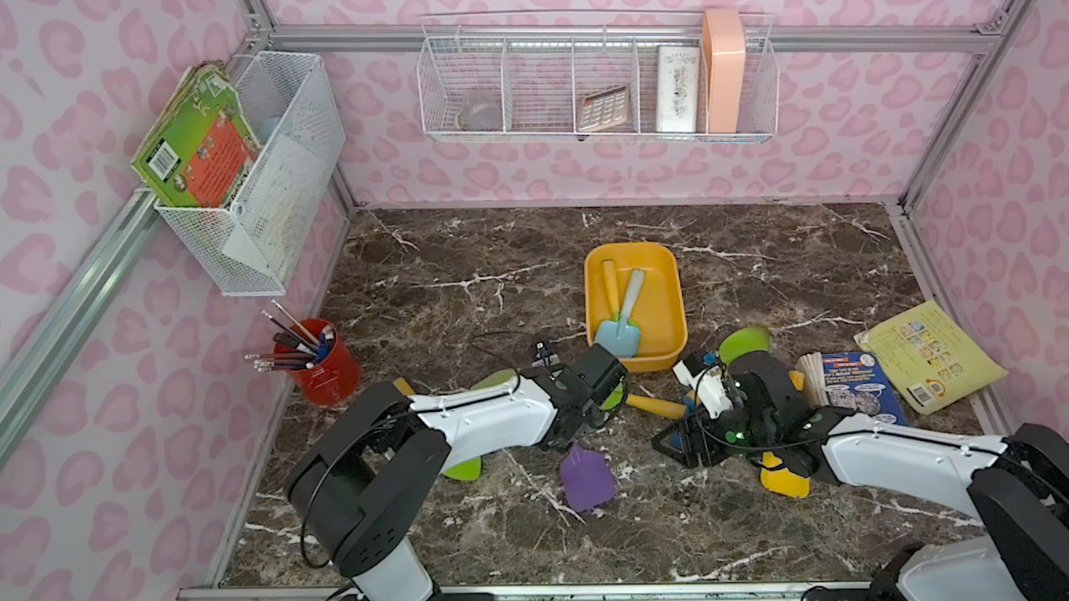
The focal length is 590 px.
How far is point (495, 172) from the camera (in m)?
1.216
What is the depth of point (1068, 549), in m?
0.431
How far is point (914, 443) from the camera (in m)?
0.552
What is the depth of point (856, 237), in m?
1.177
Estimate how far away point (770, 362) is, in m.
0.710
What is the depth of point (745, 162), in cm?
120.4
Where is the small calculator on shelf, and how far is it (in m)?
(605, 110), 0.960 m
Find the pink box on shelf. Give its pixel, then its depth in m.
(724, 47), 0.827 m
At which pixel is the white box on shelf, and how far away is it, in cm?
(678, 66), 93.6 cm
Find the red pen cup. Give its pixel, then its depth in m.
(326, 369), 0.883 m
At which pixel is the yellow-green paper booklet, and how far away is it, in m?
(920, 350), 1.005 m
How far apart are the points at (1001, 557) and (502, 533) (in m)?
0.600
